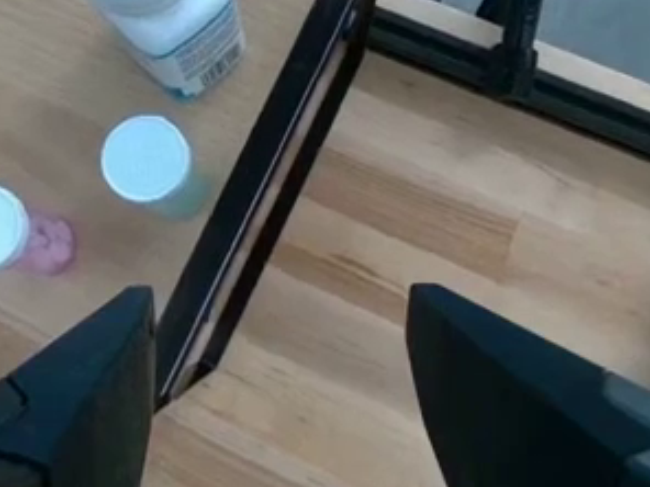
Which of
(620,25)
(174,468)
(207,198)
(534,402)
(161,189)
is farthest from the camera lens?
(620,25)

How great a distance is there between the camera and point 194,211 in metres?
0.265

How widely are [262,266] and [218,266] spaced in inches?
7.10

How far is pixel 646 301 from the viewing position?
0.426m

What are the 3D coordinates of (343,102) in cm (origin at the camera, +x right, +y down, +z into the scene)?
(1.0, -8.6, 43.2)

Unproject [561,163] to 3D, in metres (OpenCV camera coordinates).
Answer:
(0.135, -0.047, 0.433)

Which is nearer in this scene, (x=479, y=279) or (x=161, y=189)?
(x=161, y=189)

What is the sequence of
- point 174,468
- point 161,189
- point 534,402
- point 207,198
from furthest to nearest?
point 174,468 > point 207,198 > point 161,189 > point 534,402

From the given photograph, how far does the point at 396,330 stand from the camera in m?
0.419

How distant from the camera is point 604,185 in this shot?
1.429 ft

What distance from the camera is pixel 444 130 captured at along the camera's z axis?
432 mm

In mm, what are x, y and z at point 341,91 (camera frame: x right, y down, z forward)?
(9, -92, 428)

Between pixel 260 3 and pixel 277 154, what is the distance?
0.072 metres

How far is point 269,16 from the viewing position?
274 mm

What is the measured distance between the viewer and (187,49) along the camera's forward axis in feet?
0.739

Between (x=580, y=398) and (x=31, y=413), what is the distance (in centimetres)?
5.3

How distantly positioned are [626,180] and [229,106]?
0.873ft

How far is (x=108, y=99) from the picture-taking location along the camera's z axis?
0.895ft

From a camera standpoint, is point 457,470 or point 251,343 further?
point 251,343

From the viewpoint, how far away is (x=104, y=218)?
26.6 centimetres

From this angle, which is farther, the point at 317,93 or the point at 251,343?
the point at 251,343

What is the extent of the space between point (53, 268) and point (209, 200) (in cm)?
6.4
